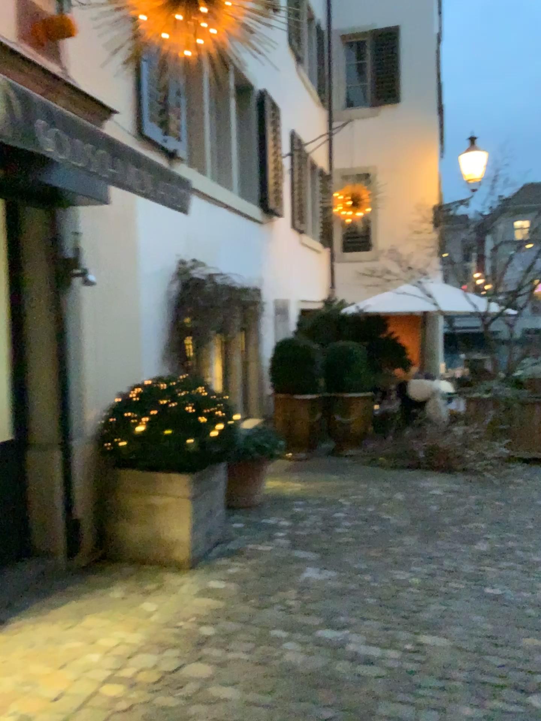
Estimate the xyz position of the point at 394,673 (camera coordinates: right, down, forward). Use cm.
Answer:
(51, 131, 245)

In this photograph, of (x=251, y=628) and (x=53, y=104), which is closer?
(x=53, y=104)

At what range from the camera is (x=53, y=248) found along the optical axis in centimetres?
344

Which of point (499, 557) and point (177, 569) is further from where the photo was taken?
point (499, 557)

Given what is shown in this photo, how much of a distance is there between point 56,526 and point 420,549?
89.8 inches

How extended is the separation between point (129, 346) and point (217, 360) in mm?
853

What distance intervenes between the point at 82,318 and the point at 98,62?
1.58 m

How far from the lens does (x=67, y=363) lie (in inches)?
138

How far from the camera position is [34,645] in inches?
101

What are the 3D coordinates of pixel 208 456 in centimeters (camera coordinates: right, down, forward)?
(-37, 63, 364)

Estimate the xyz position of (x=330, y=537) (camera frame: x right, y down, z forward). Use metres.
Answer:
(0.41, 1.27, 4.11)

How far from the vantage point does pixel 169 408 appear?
3604mm

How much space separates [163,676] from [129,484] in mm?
1426

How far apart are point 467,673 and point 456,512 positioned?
2.43m

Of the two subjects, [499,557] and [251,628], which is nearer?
[251,628]

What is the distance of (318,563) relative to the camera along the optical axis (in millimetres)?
3643

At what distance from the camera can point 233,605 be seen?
3020mm

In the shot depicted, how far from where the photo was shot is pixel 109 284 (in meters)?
3.97

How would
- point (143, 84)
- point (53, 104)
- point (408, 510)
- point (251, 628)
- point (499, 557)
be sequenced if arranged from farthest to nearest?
point (408, 510)
point (143, 84)
point (499, 557)
point (251, 628)
point (53, 104)

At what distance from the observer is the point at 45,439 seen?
11.3ft

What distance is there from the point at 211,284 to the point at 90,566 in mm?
2282

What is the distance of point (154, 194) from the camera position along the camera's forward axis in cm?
286

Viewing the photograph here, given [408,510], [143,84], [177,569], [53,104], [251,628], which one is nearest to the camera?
[53,104]
